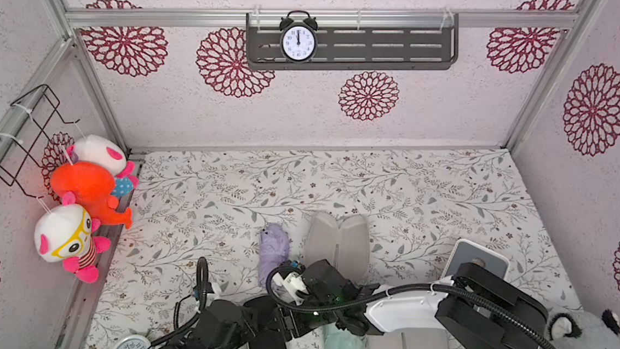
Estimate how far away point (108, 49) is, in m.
1.022
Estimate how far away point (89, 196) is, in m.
0.893
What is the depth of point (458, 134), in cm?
126.2
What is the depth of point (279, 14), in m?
0.928
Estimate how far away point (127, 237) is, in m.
1.044
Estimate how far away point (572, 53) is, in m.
1.002
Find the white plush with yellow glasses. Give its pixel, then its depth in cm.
(64, 234), 81.0 cm
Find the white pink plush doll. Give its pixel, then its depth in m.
(96, 149), 0.955 m
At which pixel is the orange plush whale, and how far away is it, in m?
(80, 179), 0.914 m
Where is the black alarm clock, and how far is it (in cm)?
(298, 29), 90.9 cm
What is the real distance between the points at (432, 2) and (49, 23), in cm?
87.4
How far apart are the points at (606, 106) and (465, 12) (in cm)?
37.5
